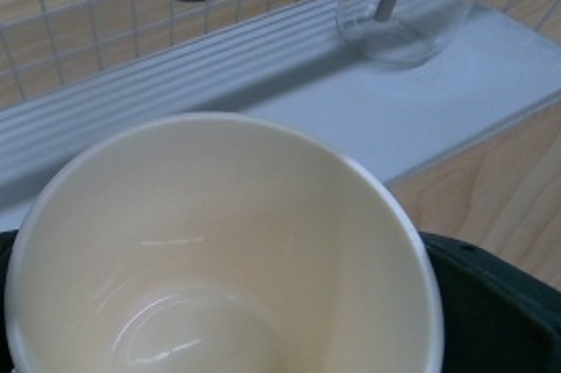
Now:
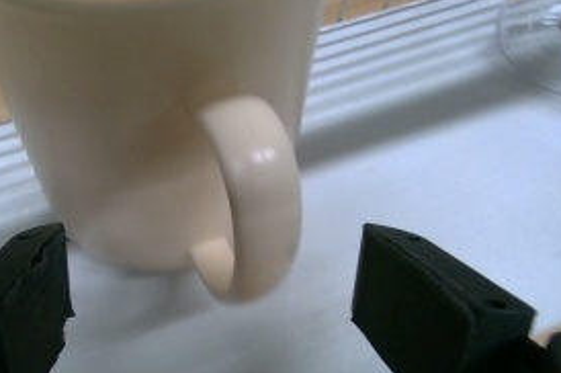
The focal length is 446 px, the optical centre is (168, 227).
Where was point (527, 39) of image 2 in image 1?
[355, 29]
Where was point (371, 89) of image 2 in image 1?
[261, 65]
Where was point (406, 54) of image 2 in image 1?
[282, 41]
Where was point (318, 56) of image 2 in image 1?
[224, 47]
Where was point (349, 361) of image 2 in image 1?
hidden
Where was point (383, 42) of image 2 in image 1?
[267, 34]
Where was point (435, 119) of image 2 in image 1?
[302, 81]
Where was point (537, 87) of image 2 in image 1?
[364, 57]
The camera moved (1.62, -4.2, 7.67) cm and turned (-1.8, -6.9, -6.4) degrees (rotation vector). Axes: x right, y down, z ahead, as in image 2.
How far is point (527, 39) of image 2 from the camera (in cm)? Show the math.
Same point in image 1: (355, 29)
Lens distortion: small
Without the rotation = (355, 29) rotated by (1.8, 6.9, 6.4) degrees = (449, 26)
Shift in x = 449 - 527 = -78 px
Pixels from centre = 449 - 168 = 281 px
Depth = (focal length × move right - pixels from centre × move ahead) / shift = (446 × 1.62 - 281 × 7.67) / (-78) = (722.52 - 2155.27) / (-78) = -1432.75 / (-78) = 18.4 cm
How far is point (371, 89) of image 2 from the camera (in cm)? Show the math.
Same point in image 1: (261, 65)
Lens distortion: small
Without the rotation = (261, 65) rotated by (1.8, 6.9, 6.4) degrees = (340, 58)
Shift in x = 340 - 371 = -31 px
Pixels from centre = 340 - 168 = 172 px
Depth = (focal length × move right - pixels from centre × move ahead) / shift = (446 × 1.62 - 172 × 7.67) / (-31) = (722.52 - 1319.24) / (-31) = -596.72 / (-31) = 19.2 cm
